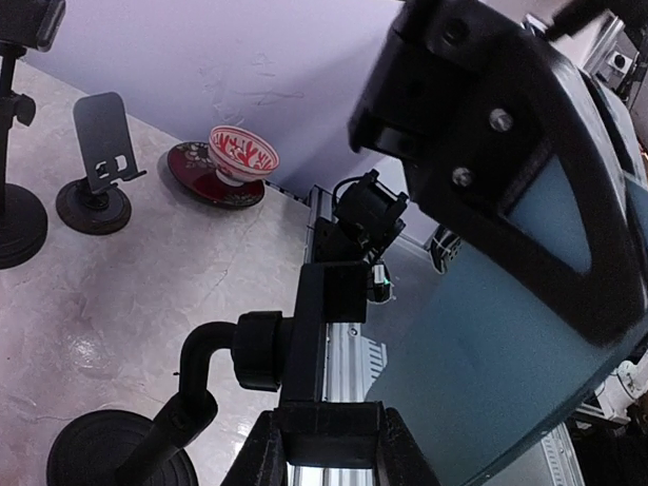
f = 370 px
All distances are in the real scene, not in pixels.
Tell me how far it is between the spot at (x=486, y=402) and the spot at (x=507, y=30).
~4.1 inches.

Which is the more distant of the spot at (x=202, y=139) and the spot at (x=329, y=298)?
The spot at (x=202, y=139).

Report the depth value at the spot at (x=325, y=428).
~3.1 inches.

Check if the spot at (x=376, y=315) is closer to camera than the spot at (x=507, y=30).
No.

